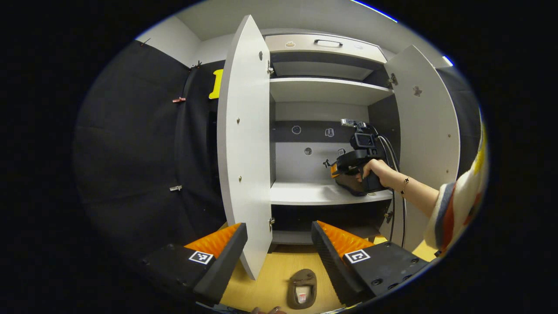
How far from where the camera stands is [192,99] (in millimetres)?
875

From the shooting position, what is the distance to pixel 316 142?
0.66m

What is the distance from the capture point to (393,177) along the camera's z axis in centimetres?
23.0

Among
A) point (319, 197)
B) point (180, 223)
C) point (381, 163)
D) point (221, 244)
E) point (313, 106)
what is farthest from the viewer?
point (180, 223)

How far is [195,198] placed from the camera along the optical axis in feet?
2.96

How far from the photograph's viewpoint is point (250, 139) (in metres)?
0.26

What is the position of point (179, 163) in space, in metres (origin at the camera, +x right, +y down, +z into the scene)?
(-0.758, 0.040, 0.870)

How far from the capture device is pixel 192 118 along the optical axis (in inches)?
34.84

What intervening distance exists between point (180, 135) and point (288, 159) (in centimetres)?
84.6

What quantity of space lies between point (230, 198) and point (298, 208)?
0.59 m

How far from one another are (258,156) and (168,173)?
874 millimetres

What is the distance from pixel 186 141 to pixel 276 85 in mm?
825

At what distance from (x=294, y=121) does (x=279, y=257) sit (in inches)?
28.22

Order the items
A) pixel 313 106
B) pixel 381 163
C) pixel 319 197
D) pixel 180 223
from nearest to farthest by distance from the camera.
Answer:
1. pixel 381 163
2. pixel 319 197
3. pixel 313 106
4. pixel 180 223

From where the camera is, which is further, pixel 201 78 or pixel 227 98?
pixel 201 78

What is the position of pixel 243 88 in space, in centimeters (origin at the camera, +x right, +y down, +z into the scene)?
(-6.3, -14.2, 21.3)

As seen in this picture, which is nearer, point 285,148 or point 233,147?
point 233,147

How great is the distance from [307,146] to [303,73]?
1.477 ft

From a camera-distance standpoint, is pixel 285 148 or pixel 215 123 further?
pixel 215 123

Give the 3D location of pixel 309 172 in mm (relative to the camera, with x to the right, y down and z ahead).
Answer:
(152, 74, 691)

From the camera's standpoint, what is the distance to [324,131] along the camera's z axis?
64.7 centimetres

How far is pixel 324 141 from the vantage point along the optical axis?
0.66 meters

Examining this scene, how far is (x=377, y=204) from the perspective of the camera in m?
0.47
